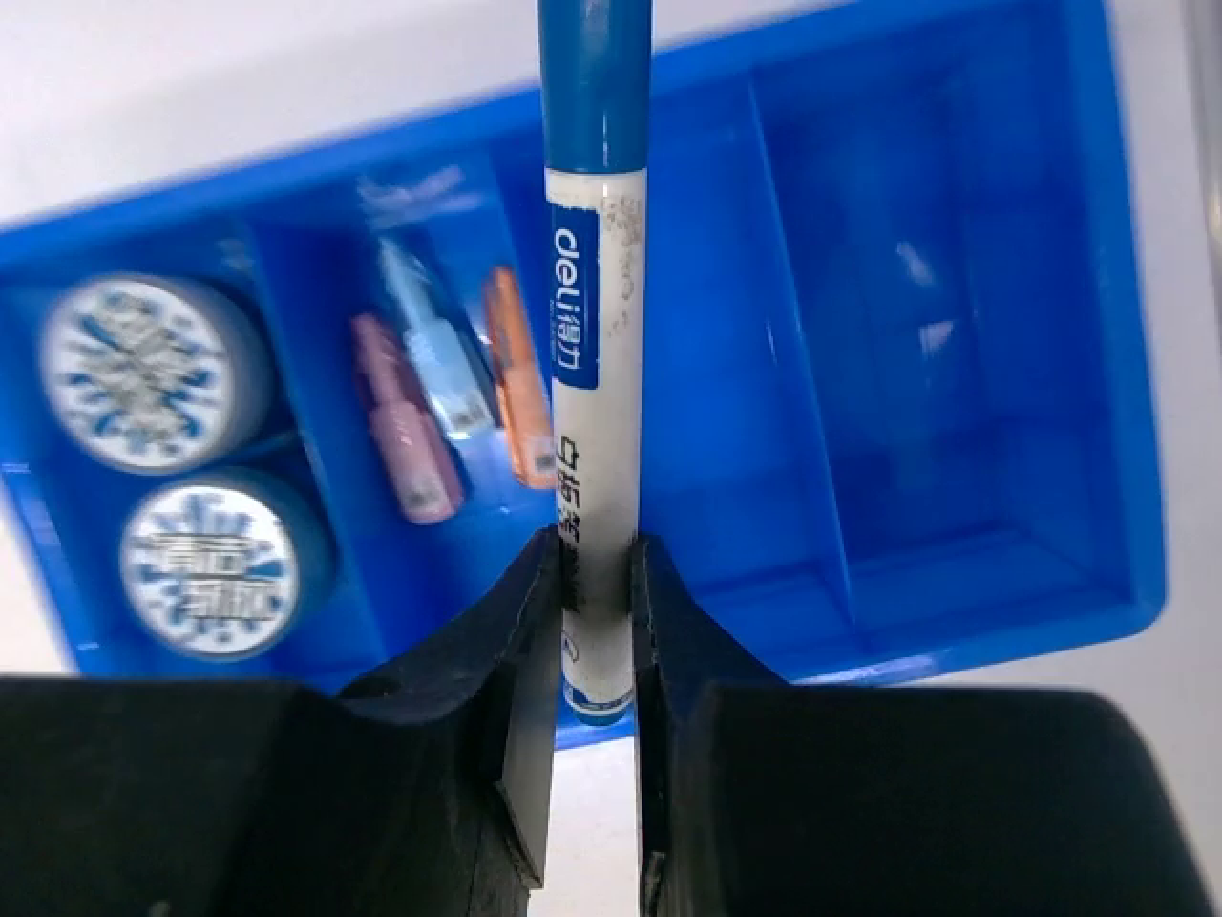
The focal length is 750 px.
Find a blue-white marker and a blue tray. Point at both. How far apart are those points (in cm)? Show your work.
Blue-white marker: pixel (592, 39), depth ~ 9.3 cm
Blue tray: pixel (902, 472), depth ~ 30.4 cm
Offset in the image plane ~ 13.0 cm
Depth offset = 30.4 - 9.3 = 21.1 cm
Total distance = sqrt(offset in the image plane**2 + depth offset**2) = sqrt(13.0**2 + 21.1**2) = 24.8 cm
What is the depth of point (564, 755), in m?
0.338
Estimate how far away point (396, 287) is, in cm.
28.3
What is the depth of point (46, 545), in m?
0.237
